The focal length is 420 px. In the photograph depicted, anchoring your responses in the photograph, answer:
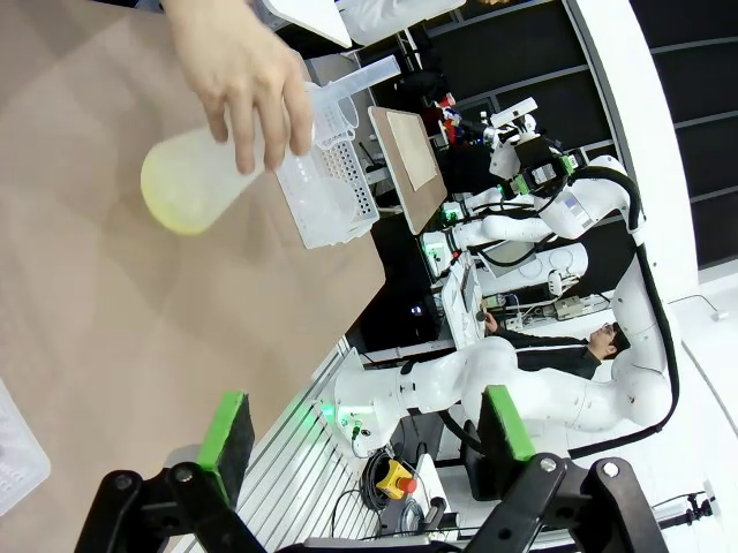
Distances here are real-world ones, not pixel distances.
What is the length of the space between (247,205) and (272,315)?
0.161 metres

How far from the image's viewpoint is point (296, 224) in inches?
27.01

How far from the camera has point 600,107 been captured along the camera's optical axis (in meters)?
3.924

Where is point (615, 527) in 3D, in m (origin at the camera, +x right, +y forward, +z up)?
(0.059, 0.075, -0.058)

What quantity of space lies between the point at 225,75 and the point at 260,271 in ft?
1.011

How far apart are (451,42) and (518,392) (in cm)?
456.1

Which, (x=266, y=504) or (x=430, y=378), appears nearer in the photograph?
(x=266, y=504)

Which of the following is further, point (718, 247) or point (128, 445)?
point (718, 247)

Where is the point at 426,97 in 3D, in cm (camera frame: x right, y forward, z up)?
(58.0, 384.1, 185.6)

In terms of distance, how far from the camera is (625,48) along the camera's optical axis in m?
3.288

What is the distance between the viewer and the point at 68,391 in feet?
0.904

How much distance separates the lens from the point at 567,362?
2.330m

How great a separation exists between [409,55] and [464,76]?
29.08 inches

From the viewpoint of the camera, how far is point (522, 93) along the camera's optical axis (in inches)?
163.27

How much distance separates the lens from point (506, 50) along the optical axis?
157.23 inches

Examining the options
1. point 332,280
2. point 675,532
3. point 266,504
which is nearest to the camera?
point 266,504

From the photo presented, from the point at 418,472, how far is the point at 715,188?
15.697 feet

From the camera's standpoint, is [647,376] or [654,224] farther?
[654,224]

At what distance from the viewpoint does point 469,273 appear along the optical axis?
2.519 metres

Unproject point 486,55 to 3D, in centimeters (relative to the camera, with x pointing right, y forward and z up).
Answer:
(133.5, 409.3, 257.5)

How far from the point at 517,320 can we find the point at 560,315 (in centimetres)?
60.2

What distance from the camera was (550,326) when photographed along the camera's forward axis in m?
4.721

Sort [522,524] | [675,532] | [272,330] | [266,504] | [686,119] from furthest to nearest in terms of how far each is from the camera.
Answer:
[686,119] → [675,532] → [266,504] → [272,330] → [522,524]
